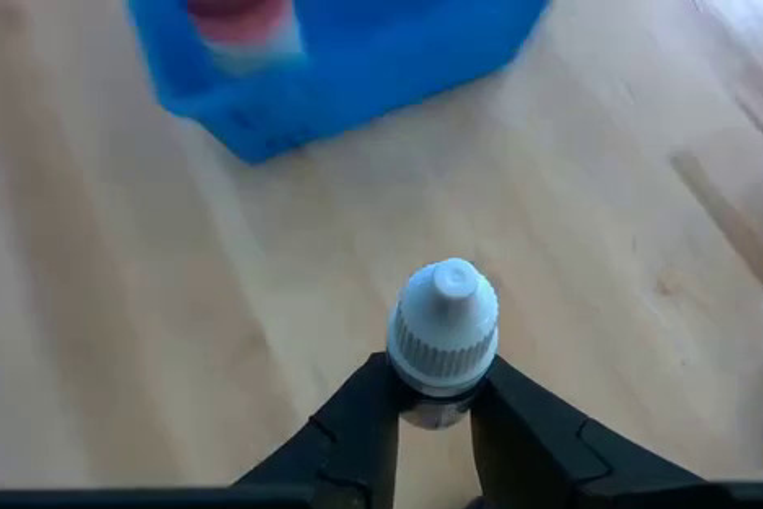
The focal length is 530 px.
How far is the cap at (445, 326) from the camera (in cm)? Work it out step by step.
Actual span ≈ 2.2 cm
Edge pixels: (415, 387), (475, 268)
Apparent span = √((475 − 415)² + (387 − 268)²) = 133 px
Distance = focal length × actual span ÷ apparent span = 530 × 2.2 ÷ 133 = 8.8 cm
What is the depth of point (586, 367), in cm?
19.2
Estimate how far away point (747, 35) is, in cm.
23.7
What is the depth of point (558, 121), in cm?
22.5
